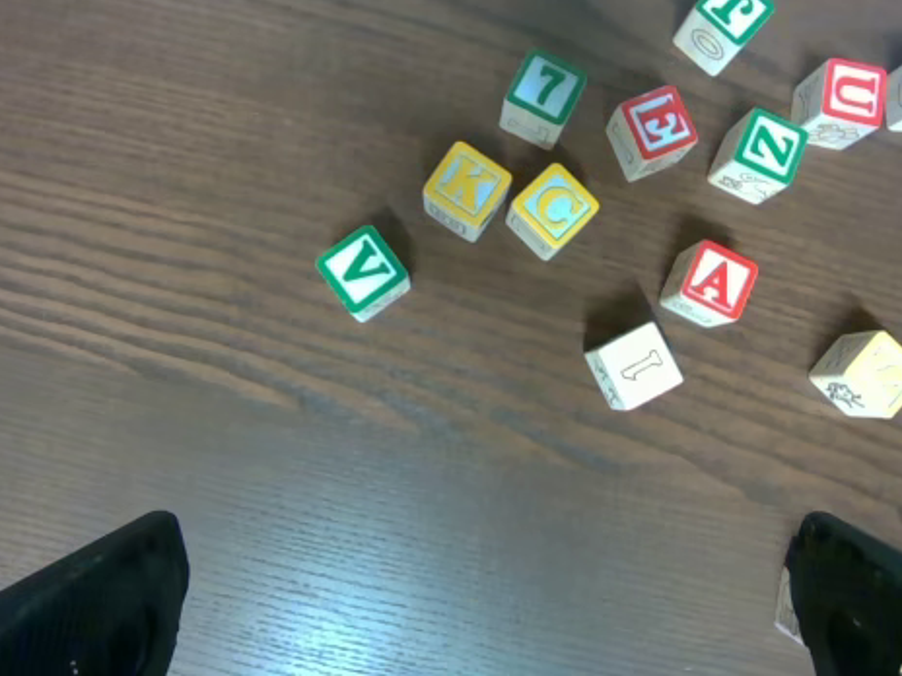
In the pointing direction, the distance still to close between the jaws and the wooden cube located at (869, 375) is 18 centimeters.
The yellow cube located at (553, 208) sits 21 centimeters from the gripper's fingertips.
In the left-right direction, the wooden cube located at (869, 375) is displaced from the claw by 18 centimeters right.
